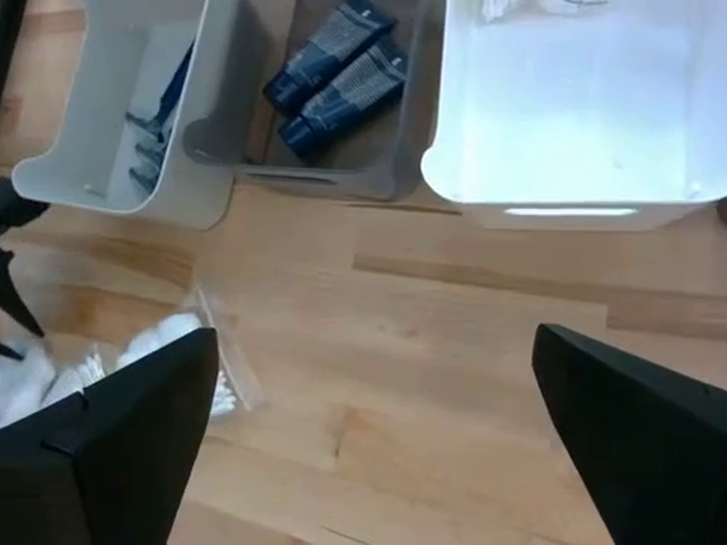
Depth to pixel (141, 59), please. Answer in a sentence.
That's 16.4in.
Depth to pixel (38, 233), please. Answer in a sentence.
That's 17.2in.
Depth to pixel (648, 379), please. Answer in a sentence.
That's 3.1in.
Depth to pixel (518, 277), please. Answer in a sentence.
That's 11.9in.
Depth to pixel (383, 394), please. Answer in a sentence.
That's 12.4in.
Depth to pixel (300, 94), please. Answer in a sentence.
That's 13.3in.
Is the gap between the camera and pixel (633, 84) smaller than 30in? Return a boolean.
true
